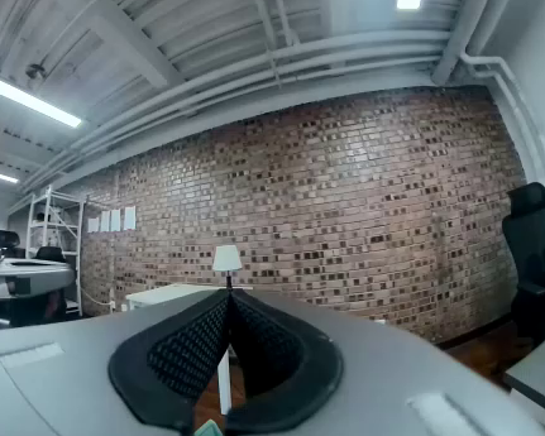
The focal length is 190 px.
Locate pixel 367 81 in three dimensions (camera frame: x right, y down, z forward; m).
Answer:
(1.033, -1.333, 1.632)

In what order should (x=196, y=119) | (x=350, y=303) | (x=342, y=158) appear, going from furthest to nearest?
(x=196, y=119)
(x=342, y=158)
(x=350, y=303)

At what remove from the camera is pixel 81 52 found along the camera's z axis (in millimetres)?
854

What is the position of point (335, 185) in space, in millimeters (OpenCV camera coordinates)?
(527, -262, 1577)

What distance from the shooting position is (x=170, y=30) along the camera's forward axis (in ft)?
3.58

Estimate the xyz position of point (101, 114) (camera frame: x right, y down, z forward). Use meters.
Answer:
(-2.353, -1.443, 1.762)

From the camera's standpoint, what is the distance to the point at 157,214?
184.3 cm

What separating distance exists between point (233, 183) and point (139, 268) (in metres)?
1.43

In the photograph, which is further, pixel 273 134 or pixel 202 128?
pixel 202 128

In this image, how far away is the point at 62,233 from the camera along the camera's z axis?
7.017 ft

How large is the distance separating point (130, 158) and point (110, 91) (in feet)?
3.08

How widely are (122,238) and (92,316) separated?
1.35 m

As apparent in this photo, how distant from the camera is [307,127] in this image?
5.514 feet

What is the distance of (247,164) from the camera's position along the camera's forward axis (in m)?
1.73

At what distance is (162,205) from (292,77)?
1868mm

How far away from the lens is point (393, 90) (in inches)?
61.99

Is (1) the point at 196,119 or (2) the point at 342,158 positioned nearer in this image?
(2) the point at 342,158

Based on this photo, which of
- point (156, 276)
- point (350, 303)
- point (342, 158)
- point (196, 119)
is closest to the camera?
point (350, 303)

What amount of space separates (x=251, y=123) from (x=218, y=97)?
0.42 meters

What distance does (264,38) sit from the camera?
1.42m

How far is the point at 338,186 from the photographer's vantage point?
157.2 cm

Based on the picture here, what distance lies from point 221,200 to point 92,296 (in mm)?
2395
